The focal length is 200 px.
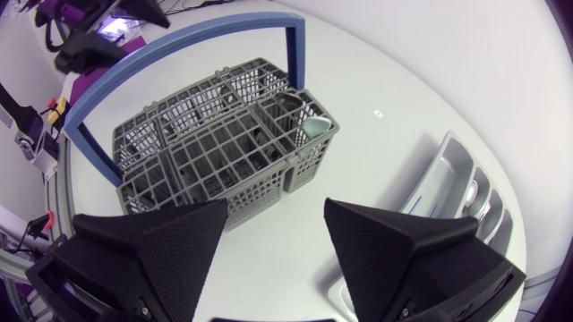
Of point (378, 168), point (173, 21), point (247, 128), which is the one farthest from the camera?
point (173, 21)

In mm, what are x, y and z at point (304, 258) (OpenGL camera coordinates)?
(34, -138, -233)

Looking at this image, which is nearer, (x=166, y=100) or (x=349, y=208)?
(x=349, y=208)

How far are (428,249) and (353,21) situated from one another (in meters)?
0.695

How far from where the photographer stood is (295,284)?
0.704 feet

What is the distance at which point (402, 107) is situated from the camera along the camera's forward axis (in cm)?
38.5

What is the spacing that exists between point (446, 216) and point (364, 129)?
215 millimetres

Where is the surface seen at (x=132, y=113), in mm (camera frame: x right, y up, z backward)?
(-318, 83, -358)

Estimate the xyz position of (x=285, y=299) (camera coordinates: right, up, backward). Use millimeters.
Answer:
(8, -184, -204)

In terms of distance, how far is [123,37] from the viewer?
0.582 m

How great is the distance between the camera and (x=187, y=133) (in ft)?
0.603

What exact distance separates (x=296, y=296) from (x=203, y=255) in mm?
194

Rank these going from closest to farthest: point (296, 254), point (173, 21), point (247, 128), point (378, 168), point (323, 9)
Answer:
point (247, 128), point (296, 254), point (378, 168), point (323, 9), point (173, 21)

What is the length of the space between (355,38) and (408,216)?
2.112 ft

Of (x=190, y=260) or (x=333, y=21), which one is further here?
(x=333, y=21)

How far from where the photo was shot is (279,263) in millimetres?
230

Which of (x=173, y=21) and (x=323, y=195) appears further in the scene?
(x=173, y=21)

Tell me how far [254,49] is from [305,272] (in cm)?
49.3

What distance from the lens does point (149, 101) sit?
0.375 m

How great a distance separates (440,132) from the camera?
13.93 inches

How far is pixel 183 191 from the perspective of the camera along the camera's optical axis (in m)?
0.157

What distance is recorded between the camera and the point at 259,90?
0.226 metres

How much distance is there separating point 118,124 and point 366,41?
2.381ft
